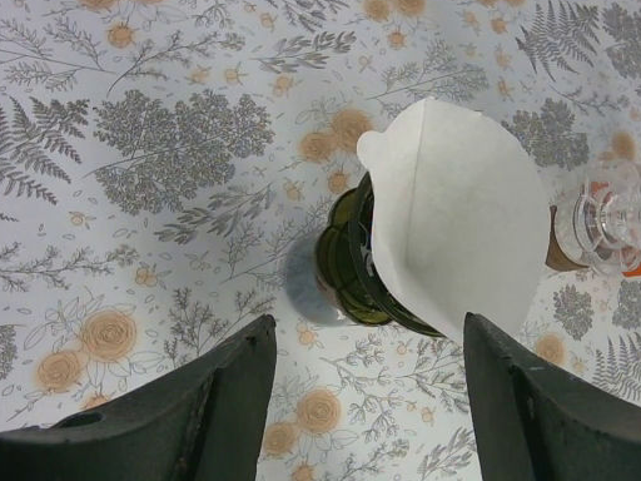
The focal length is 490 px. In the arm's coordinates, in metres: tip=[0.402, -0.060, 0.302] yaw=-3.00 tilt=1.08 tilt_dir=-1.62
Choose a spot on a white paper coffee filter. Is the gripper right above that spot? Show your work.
White paper coffee filter: pixel (462, 214)
Where the gripper would land: (254, 343)
Error right in the image ≈ 0.070 m
Error up in the image ≈ 0.058 m
Image right, in the arm's axes = (cos(yaw), sin(yaw)) = (cos(-3.00), sin(-3.00)) = (-0.990, -0.141)
Image up, in the arm's axes = (-sin(yaw), cos(yaw)) = (0.141, -0.990)
Move = error right · image right + error up · image up = 0.070 · (-0.990, -0.141) + 0.058 · (0.141, -0.990) = (-0.061, -0.067) m
Target = tip + move = (0.402, -0.060) + (-0.061, -0.067) = (0.341, -0.127) m
Distance to move = √((-0.061)² + (-0.067)²) = 0.091 m
Lined up (within 0.02 m)? 0.091 ≥ 0.02, so no
